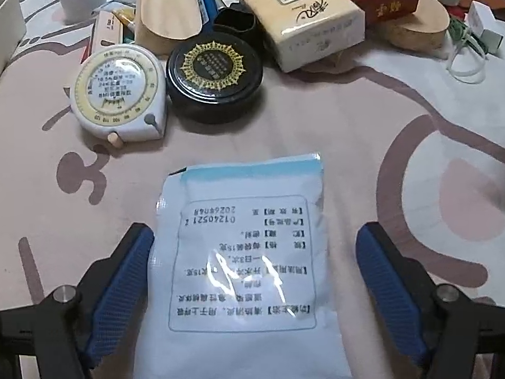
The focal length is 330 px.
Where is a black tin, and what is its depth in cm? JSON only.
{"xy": [214, 71], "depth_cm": 15.6}
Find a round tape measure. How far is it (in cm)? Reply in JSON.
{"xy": [121, 95], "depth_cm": 15.0}
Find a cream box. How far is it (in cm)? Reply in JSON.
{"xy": [301, 18], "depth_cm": 16.1}
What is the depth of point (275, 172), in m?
0.13
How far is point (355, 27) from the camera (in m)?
0.17
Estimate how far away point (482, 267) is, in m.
0.10
